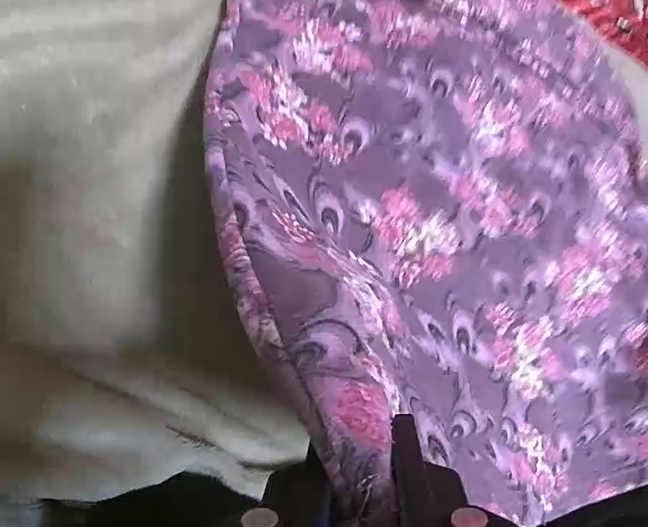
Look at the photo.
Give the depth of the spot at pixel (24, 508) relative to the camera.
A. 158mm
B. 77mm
A
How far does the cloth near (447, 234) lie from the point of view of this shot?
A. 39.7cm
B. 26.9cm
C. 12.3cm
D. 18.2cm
B
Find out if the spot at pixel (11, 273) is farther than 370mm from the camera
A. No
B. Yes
A
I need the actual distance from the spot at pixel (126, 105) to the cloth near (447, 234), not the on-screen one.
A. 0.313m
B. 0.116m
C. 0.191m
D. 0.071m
C
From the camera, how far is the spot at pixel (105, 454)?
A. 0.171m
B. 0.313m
A
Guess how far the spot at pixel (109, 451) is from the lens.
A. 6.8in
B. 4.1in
A
